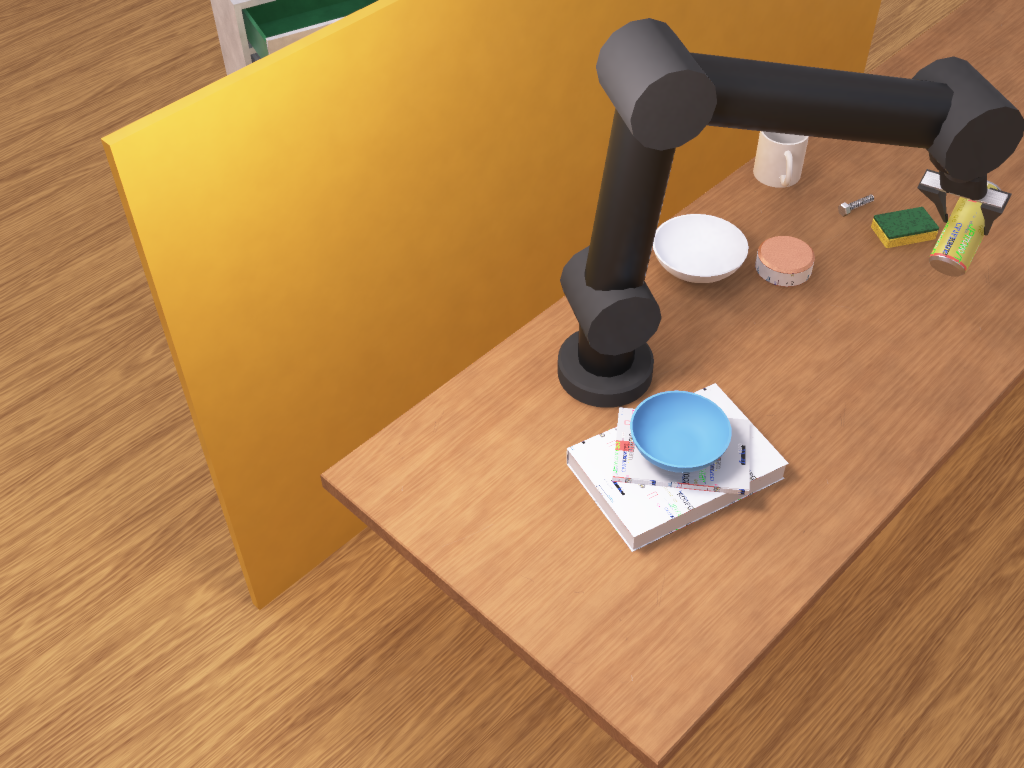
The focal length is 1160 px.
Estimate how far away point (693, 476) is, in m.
1.46
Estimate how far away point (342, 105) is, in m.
1.64
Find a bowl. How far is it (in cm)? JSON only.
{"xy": [680, 431], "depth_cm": 150.5}
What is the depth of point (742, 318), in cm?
171.0
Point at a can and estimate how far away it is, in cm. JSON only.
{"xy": [784, 261], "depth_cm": 174.1}
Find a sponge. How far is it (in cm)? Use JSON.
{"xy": [904, 227], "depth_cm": 180.6}
